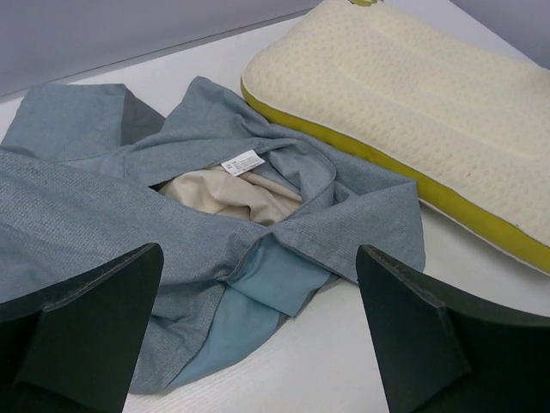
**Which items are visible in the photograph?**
A crumpled fabric item with a small tag, a cushioned pillow-like object, and two dark gripper fingers are visible.

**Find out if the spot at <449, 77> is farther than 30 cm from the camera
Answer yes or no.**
yes

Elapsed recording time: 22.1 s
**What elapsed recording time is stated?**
The stated elapsed recording time is 22.1 s.

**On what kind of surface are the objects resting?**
A plain white surface.

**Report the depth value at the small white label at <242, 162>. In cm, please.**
about 43.4 cm

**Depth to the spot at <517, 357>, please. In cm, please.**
about 5.3 cm

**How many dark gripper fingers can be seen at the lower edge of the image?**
Two gripper fingers can be seen.

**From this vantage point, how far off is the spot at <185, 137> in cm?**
about 45.0 cm

